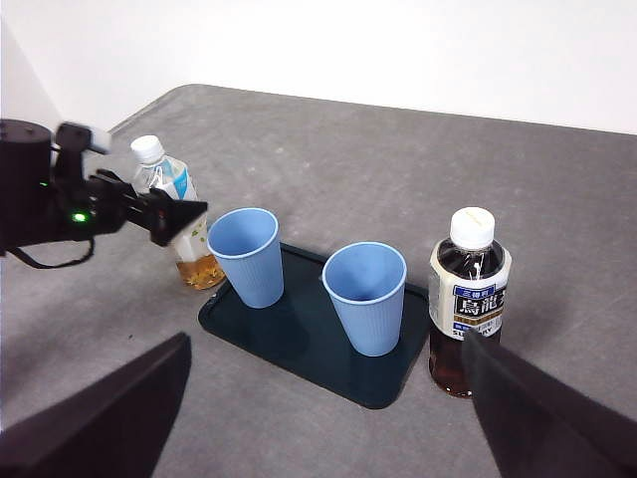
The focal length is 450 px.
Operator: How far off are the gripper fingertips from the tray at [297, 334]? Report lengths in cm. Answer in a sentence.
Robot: From the fingertips, the distance to the tray at [297, 334] comes to 40.9cm.
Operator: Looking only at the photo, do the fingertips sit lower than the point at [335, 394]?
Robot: No.
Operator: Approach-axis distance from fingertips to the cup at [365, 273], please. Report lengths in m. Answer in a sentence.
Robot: Along the gripper's pointing direction, the cup at [365, 273] lies ahead of the fingertips by 0.336m.
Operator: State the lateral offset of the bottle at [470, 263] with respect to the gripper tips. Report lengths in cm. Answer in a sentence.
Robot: Measured left/right from the fingertips, the bottle at [470, 263] sits 10.9cm to the right.
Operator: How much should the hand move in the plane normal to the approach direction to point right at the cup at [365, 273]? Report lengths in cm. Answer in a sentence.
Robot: To center the cup at [365, 273] on the tool axis, the gripper moves 4.3cm to the right and 14.1cm down.
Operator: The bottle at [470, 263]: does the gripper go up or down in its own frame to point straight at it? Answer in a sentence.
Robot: In gripper coordinates, the vertical direction toward the bottle at [470, 263] is down.
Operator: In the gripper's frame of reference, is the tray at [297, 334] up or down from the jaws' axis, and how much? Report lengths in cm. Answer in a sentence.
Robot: For the arm to point straight at the tray at [297, 334], its up/down shift in gripper coordinates is 22.2cm down.
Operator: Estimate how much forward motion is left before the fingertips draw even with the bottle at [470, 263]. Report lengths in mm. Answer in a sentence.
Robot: The axial distance from the jaws to the bottle at [470, 263] is 206mm.
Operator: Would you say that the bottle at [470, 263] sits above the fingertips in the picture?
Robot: Yes.
